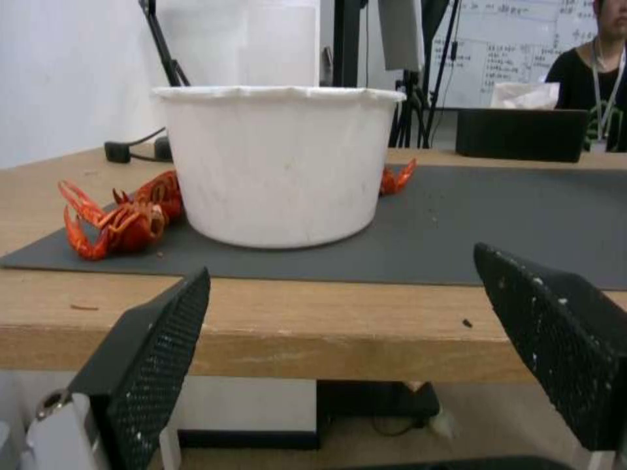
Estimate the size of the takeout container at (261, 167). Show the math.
True size ≈ 17.2 cm
Edges: (175, 166), (382, 169)
Size in the image = √((382 - 175)² + (169 - 166)²) = 207 px
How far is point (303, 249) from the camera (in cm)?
25.3
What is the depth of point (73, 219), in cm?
30.9
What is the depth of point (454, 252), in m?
0.25
